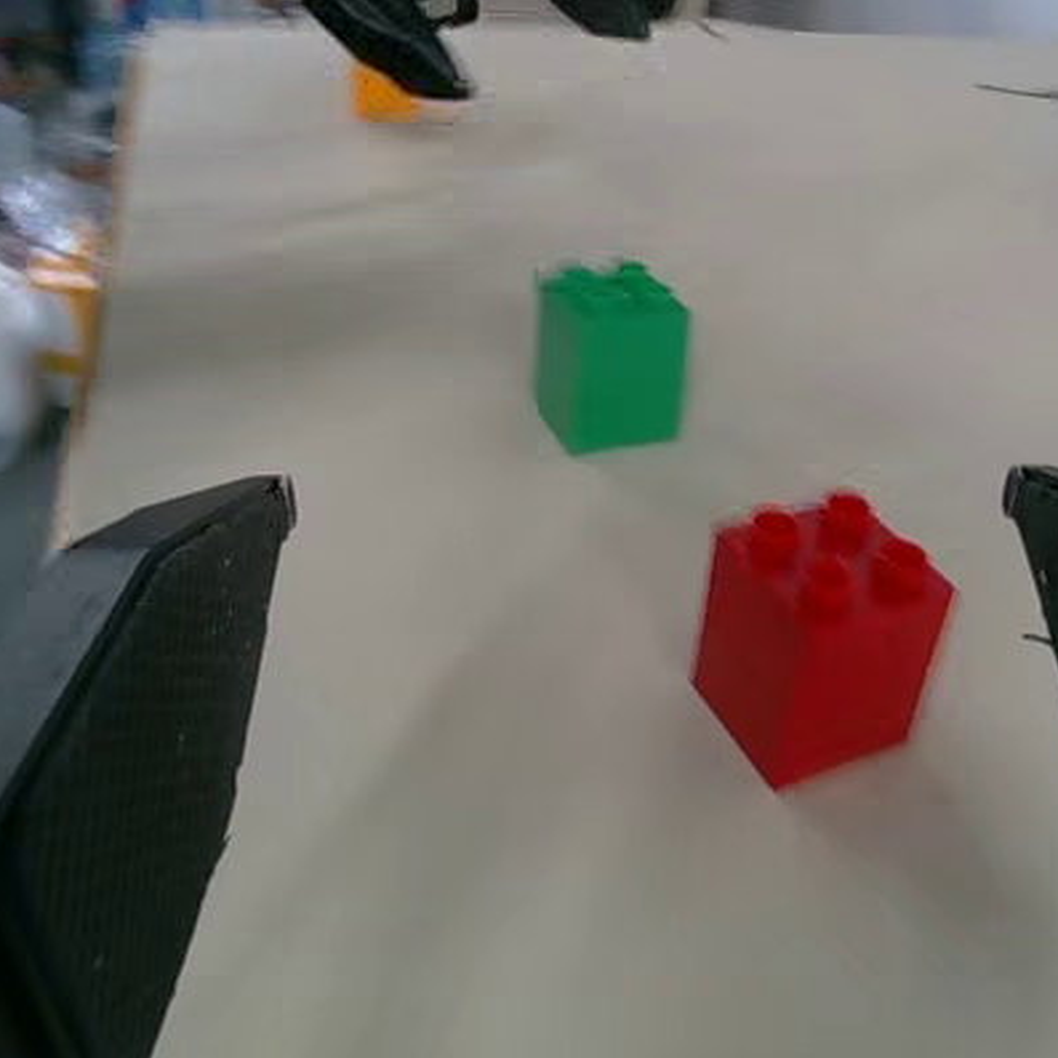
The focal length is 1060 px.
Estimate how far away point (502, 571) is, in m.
0.226
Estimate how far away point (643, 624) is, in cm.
21.4
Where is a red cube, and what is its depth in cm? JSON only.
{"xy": [827, 608], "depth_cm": 16.5}
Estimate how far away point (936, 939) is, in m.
0.153
